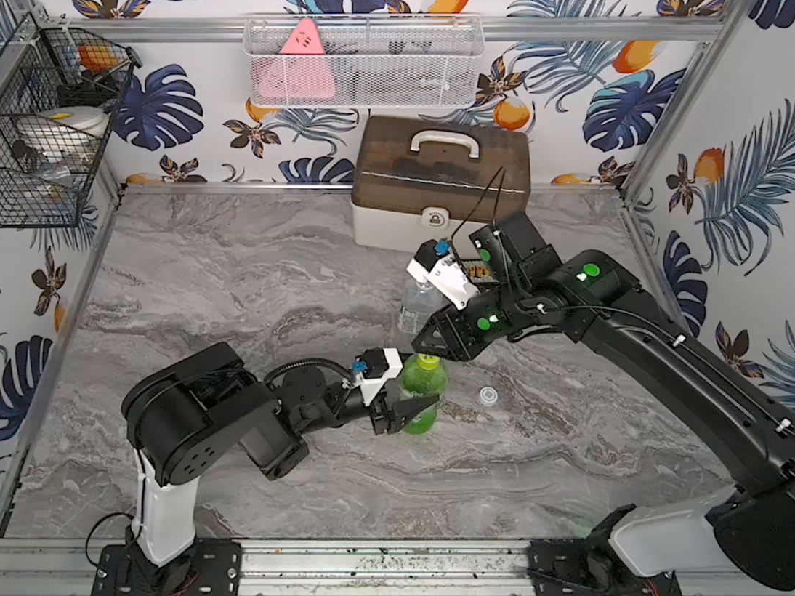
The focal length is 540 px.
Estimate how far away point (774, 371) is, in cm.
85.0
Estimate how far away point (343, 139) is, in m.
1.19
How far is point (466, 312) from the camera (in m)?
0.65
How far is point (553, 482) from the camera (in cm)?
84.4
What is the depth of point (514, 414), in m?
0.91
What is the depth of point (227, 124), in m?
1.15
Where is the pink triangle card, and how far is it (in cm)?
(300, 71), 91.4 cm
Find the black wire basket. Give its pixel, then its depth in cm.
(27, 147), 84.1 cm
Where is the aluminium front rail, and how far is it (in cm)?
(387, 573), 77.2 cm
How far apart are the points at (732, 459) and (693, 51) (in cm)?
81.3
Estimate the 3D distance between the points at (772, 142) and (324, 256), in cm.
78.7
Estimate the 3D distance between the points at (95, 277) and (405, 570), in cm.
79.9
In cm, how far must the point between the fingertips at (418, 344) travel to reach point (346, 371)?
11.1
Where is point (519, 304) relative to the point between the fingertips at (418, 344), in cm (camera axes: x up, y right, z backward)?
7.2, 7.8, 17.9
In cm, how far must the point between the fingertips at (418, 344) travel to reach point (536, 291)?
22.9
